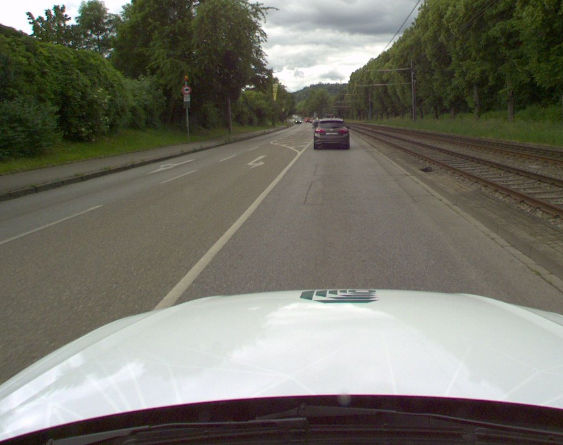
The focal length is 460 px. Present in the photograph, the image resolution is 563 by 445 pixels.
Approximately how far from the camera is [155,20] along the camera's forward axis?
133 ft

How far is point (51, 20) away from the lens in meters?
43.8

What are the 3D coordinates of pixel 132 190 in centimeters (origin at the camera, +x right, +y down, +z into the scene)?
(-339, -78, 1122)

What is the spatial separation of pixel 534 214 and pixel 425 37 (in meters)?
43.3

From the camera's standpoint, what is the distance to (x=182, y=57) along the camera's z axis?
117 ft

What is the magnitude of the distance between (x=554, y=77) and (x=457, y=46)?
53.5 feet

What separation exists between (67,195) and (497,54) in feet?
103

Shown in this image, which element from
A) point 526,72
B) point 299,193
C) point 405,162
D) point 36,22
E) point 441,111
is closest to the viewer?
point 299,193

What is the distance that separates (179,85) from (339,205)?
29.4 m

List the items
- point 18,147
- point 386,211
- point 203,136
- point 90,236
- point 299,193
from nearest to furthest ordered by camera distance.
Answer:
point 90,236 → point 386,211 → point 299,193 → point 18,147 → point 203,136

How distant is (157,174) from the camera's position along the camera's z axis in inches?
580

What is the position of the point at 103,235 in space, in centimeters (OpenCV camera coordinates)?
(-235, 12, 673)

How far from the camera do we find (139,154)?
2273 cm

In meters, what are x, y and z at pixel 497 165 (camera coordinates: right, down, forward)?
(6.51, -1.60, 13.28)

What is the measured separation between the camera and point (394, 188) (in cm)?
975

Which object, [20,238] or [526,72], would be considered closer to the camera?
[20,238]

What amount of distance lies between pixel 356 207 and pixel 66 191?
7758mm

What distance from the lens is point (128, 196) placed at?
402 inches

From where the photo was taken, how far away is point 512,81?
30.7m

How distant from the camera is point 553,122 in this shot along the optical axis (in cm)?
2153

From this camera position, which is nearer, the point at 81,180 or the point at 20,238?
the point at 20,238

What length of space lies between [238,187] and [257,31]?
92.3ft

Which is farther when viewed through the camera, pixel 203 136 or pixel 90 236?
pixel 203 136
